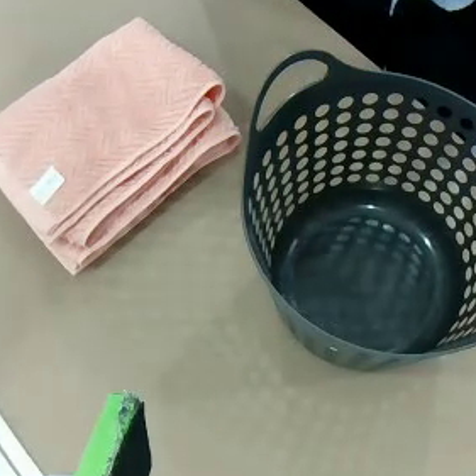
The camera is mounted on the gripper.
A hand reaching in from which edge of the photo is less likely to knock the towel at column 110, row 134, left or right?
right

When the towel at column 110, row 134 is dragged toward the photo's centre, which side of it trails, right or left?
left

